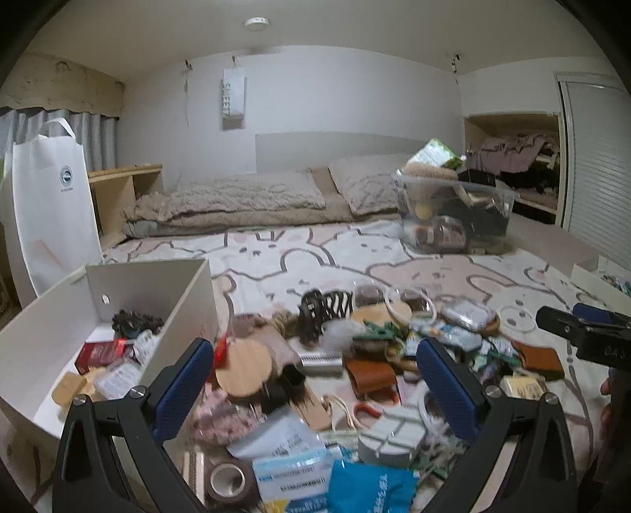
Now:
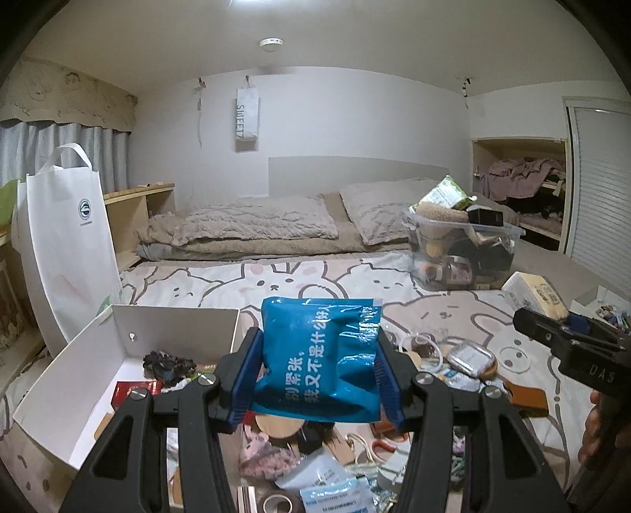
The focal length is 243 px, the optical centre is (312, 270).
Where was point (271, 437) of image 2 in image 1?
[230, 395]
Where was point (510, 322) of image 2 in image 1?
[509, 285]
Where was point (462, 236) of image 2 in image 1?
[451, 195]
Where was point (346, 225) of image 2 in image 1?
[334, 197]
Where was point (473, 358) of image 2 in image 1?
[472, 313]
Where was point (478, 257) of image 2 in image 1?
[470, 218]
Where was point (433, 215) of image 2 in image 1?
[421, 174]
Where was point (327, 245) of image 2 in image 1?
[314, 215]
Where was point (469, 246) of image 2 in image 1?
[461, 206]
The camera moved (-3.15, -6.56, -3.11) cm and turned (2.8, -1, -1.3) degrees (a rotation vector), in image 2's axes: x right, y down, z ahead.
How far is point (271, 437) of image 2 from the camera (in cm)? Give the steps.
Match in image 1: (230, 395)
Lens distortion: too large to triangulate
Depth ≈ 23.8 cm
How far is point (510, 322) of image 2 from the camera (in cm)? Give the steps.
Match in image 1: (509, 285)
Lens distortion: too large to triangulate
Depth ≈ 43.6 cm
